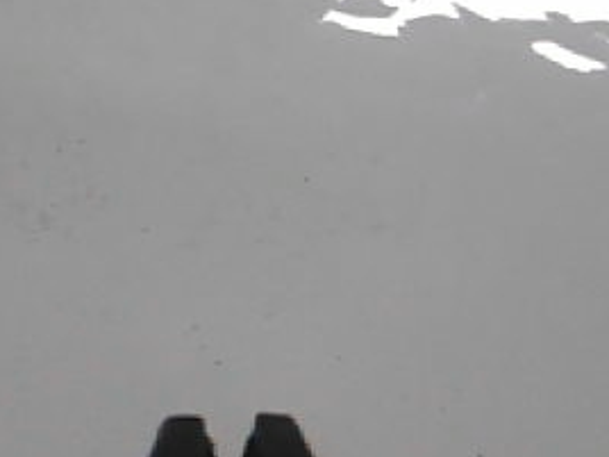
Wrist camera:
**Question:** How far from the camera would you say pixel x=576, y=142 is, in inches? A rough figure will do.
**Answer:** 7 in

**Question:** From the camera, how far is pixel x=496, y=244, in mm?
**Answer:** 174 mm

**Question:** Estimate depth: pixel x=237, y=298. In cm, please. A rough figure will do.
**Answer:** 17 cm

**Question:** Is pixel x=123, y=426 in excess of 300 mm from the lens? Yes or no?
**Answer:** no

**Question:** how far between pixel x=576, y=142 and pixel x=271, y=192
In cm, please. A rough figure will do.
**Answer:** 5 cm

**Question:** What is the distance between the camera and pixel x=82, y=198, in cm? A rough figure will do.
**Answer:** 17 cm

